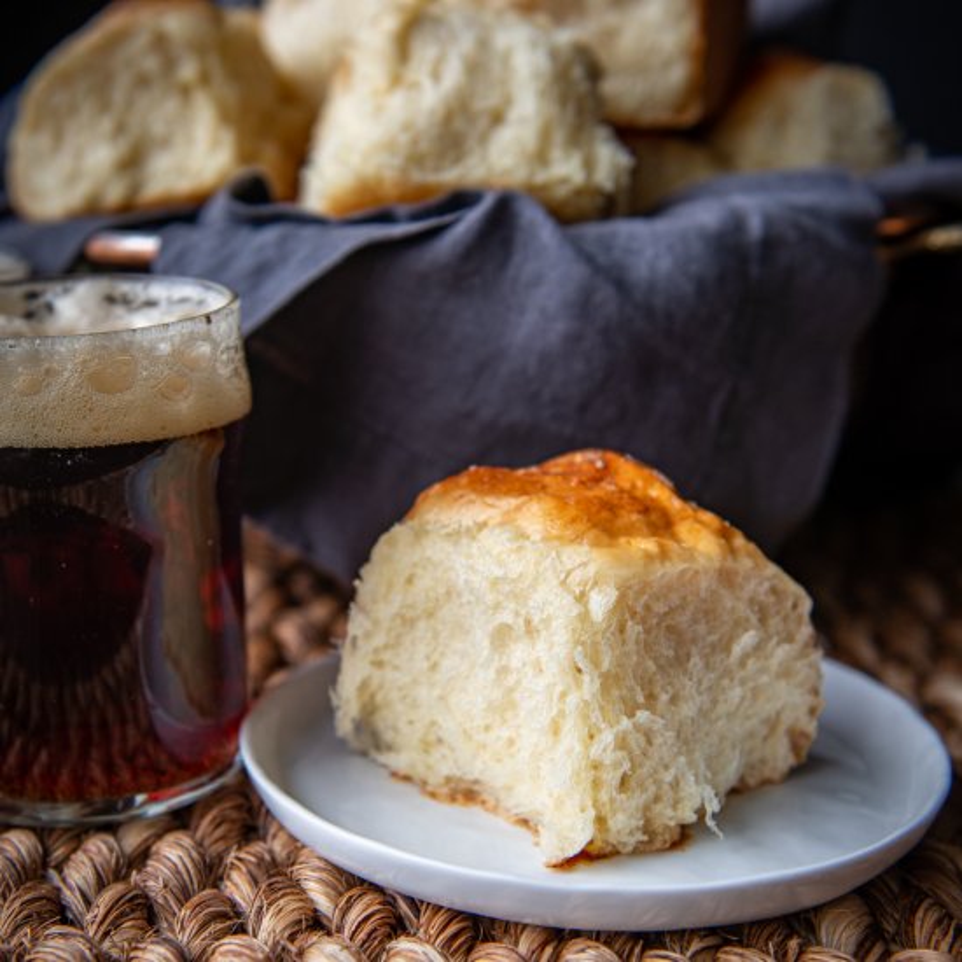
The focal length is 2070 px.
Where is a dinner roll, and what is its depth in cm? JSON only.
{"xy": [576, 655], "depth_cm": 43.3}
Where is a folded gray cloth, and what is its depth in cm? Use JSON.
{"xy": [539, 347], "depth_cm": 54.6}
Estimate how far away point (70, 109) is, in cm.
62.9
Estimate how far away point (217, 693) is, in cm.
48.6
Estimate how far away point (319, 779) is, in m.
0.475
